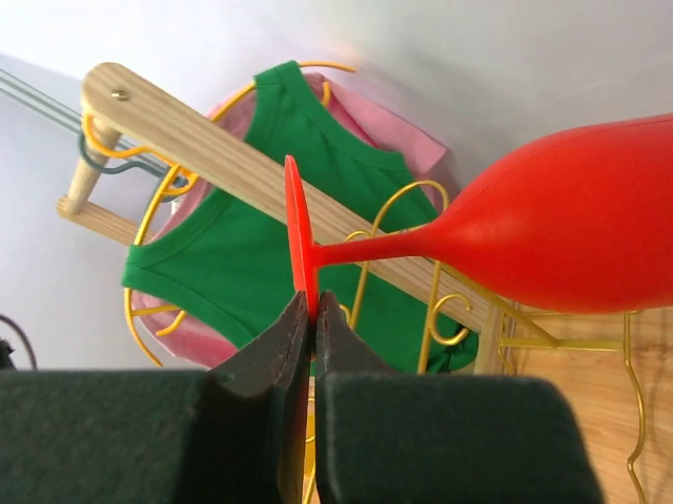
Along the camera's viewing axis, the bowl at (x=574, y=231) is 11 centimetres out.
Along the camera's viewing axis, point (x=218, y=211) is 42 centimetres out.
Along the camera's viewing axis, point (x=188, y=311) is 43 centimetres out.
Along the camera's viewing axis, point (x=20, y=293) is 76 centimetres out.
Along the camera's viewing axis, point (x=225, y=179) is 37 centimetres out.
